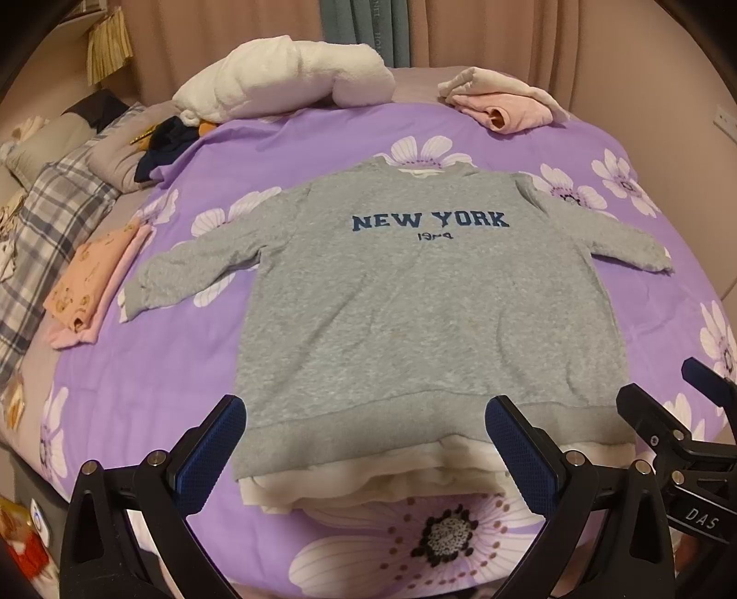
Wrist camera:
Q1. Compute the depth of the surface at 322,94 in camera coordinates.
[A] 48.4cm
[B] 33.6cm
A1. A

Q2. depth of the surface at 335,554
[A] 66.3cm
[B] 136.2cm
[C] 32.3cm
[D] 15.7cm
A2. D

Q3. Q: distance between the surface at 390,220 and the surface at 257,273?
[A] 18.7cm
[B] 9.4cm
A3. A

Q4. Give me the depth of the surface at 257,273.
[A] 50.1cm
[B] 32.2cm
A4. B

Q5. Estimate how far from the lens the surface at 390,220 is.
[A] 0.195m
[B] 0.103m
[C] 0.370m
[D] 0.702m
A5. C

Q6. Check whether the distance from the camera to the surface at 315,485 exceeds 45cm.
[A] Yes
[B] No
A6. B

